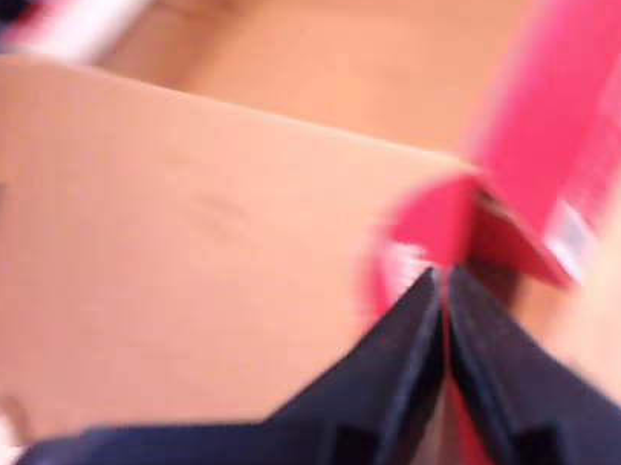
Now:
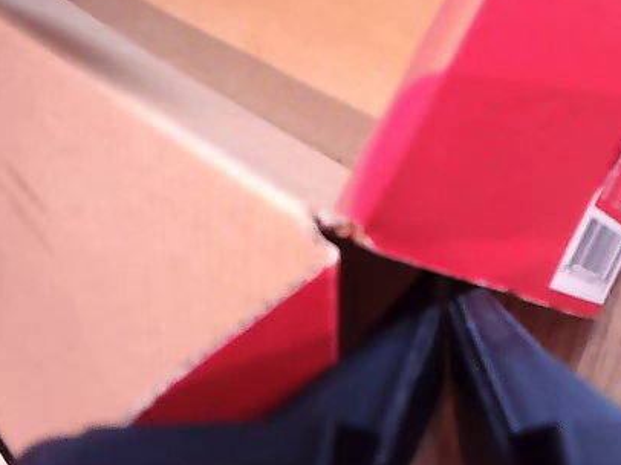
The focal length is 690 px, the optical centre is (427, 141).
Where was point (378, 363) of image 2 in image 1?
on the gripper
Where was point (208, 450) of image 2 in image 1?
on the gripper
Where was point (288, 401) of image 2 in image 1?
on the gripper
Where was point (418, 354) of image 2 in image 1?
on the gripper
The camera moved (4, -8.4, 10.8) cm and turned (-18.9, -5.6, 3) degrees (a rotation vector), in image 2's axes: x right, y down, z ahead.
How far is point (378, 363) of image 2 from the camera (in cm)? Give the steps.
Match in image 1: it moves with the camera, so can't triangulate
Depth ≈ 9.3 cm
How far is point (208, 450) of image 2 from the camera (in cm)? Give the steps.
Match in image 1: it moves with the camera, so can't triangulate
Depth ≈ 5.6 cm
